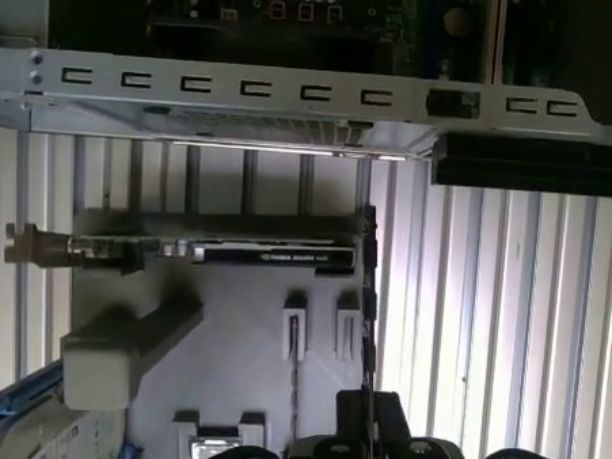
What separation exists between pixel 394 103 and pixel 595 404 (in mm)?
301

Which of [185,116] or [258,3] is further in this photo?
[258,3]

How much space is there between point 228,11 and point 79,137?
5.20 inches

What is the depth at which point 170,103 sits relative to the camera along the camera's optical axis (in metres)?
0.201

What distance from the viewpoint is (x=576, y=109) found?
7.61 inches

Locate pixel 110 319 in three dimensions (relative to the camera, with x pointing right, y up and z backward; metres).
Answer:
(-0.136, -0.063, -0.377)

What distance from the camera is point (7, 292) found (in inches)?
15.08

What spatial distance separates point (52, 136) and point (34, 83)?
185 millimetres

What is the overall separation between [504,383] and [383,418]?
269 mm

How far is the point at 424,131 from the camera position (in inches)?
8.53

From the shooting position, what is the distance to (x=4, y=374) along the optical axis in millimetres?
388

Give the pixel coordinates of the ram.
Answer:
(368, 304)

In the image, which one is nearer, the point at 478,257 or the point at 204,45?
the point at 204,45

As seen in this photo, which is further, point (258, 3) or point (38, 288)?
point (38, 288)

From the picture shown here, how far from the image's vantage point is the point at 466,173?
228mm

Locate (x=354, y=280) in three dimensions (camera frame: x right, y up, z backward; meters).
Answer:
(0.033, -0.035, -0.363)

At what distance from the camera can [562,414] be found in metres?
0.372

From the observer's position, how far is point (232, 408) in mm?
375
